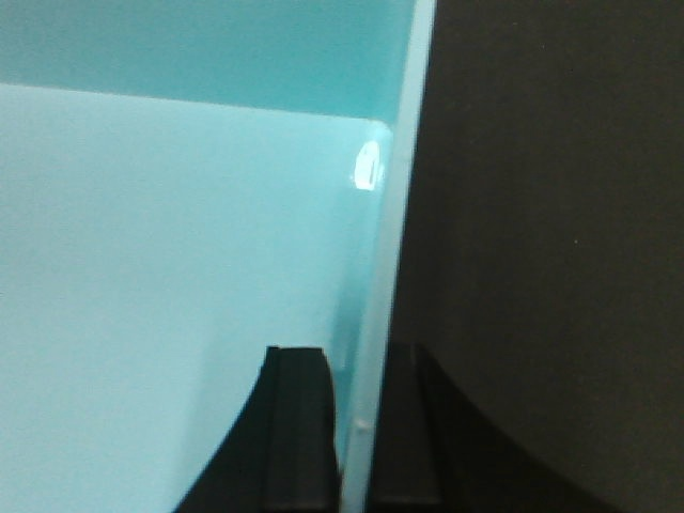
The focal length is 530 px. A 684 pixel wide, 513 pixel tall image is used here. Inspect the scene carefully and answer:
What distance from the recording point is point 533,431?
0.354 metres

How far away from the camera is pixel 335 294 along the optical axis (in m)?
0.206

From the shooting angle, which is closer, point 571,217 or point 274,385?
point 274,385

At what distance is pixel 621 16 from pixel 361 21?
1.464 feet

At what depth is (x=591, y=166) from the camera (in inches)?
17.38

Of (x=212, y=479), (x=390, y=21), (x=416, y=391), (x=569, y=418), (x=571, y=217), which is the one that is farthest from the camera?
(x=571, y=217)

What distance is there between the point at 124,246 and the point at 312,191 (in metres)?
0.075

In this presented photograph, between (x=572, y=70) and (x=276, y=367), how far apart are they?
476mm

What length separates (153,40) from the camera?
0.199 m

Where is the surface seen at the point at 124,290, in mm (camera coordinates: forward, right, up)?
(199, -81, -19)

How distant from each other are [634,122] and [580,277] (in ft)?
0.524

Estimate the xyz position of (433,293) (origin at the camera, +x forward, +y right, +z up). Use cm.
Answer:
(36.1, 6.4, -3.7)

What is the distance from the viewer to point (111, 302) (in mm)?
198

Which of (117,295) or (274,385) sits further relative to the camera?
(117,295)

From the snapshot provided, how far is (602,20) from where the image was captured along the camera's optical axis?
0.506 meters

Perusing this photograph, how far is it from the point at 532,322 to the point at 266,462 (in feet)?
1.129

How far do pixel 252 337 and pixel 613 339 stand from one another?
0.290 metres

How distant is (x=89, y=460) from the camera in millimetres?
190

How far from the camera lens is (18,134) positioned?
217 millimetres

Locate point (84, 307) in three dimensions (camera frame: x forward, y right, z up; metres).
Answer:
(0.197, -0.095, -0.025)

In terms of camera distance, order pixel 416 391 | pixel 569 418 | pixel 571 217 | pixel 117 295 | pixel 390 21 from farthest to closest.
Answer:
pixel 571 217
pixel 569 418
pixel 117 295
pixel 390 21
pixel 416 391

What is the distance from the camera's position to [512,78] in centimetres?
47.7

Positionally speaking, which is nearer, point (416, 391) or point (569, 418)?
point (416, 391)
